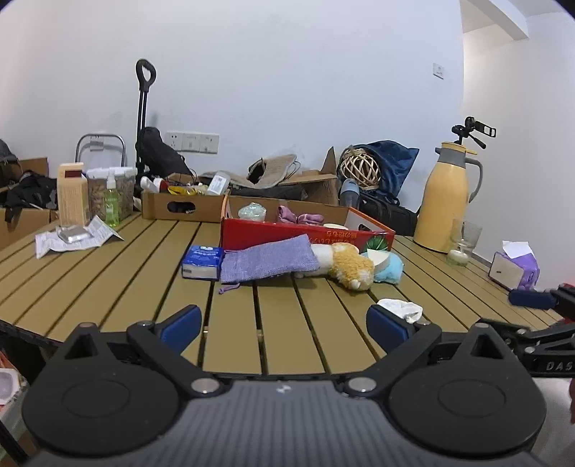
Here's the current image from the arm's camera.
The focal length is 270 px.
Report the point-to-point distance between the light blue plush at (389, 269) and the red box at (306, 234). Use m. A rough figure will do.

0.15 m

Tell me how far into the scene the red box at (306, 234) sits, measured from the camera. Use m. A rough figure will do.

0.43 m

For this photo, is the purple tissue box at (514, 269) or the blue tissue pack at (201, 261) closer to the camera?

the blue tissue pack

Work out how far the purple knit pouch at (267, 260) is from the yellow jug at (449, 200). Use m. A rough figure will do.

0.53 m

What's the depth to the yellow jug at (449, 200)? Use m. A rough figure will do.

0.61 m

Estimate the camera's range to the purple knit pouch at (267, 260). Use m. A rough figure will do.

0.37 m

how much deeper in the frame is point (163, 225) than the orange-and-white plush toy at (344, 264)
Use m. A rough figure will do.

0.18 m

